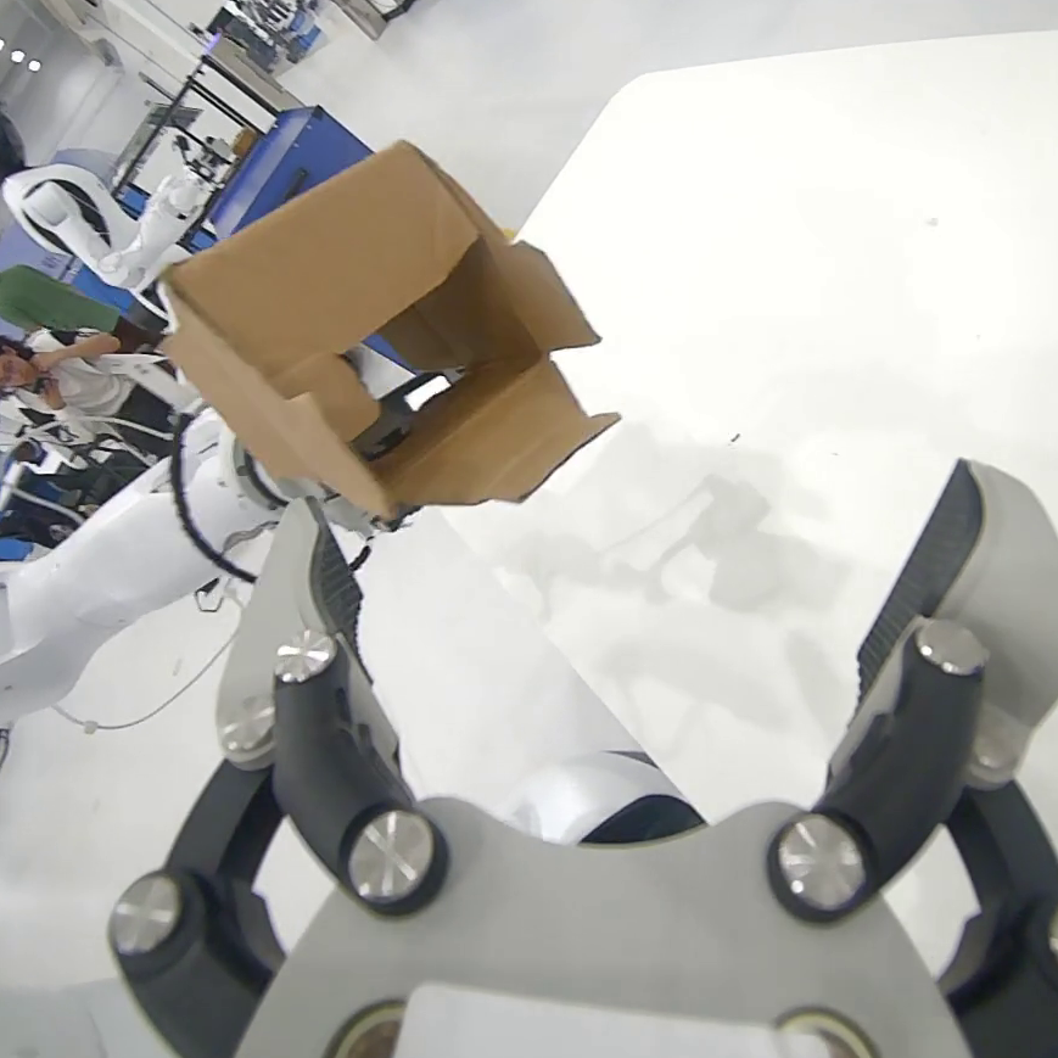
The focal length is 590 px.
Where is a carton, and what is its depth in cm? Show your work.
Location: (341, 250)
Edges: (293, 200), (482, 503)
Size in pixels = sqrt((482 - 293)^2 + (503 - 200)^2) = 357 px
Real size: about 9.7 cm
Distance = focal length * real size / size in pixels = 590 * 9.7 / 357 = 16.0 cm
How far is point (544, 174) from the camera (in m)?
2.419
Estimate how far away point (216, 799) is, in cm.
7.7
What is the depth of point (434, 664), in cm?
151.7
